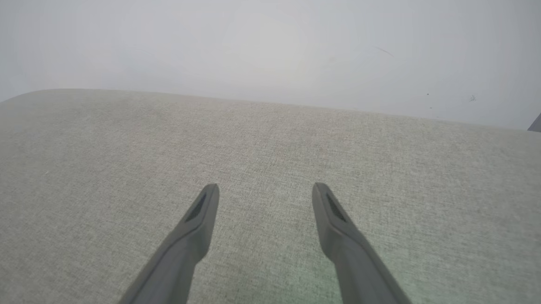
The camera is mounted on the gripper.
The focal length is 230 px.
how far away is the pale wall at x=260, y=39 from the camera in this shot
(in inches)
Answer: 15.4 in
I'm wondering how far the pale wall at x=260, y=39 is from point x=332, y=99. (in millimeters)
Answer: 166 mm
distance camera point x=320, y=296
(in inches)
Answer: 4.9 in
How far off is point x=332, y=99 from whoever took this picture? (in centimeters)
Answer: 42.7 cm
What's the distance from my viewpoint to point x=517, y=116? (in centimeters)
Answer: 36.5 cm
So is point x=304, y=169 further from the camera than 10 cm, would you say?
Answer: yes
